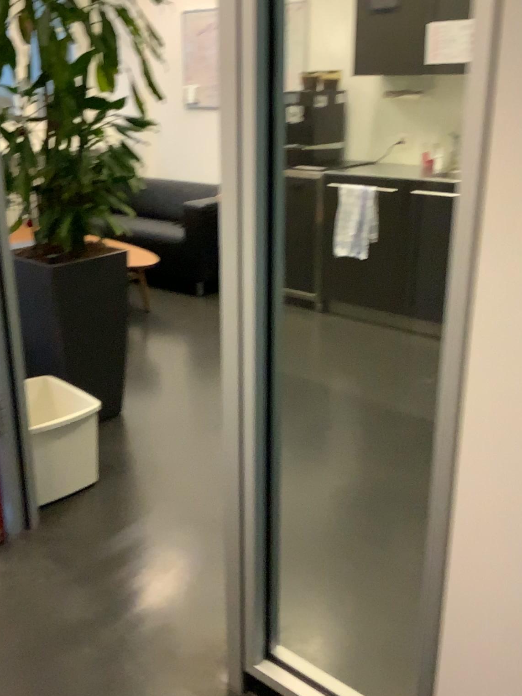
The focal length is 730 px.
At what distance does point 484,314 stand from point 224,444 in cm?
191

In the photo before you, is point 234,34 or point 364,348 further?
point 364,348

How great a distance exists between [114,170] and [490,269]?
196cm

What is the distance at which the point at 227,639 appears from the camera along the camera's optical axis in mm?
1763

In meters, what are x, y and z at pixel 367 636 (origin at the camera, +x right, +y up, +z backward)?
(0.28, -0.76, -1.98)

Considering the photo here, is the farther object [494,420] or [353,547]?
[353,547]

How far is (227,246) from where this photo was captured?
1468mm

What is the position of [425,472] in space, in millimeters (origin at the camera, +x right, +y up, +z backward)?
(611, -459, -2761)

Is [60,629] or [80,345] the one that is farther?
[80,345]

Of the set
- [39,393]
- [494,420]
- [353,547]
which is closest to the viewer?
[494,420]

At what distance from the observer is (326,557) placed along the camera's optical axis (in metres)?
2.30

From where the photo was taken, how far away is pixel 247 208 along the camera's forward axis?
1.38m

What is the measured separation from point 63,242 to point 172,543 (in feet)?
4.01

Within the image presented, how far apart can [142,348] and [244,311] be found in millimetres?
2638

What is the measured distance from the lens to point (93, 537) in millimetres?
2359

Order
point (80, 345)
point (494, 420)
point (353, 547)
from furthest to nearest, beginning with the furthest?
point (80, 345), point (353, 547), point (494, 420)

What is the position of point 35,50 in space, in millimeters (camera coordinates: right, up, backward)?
(-812, 1071, -2573)

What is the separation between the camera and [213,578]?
218 centimetres

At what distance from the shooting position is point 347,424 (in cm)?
317

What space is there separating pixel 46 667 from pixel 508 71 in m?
1.69

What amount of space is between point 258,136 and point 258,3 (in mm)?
226

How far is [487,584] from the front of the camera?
4.14ft

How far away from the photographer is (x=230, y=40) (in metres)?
1.29
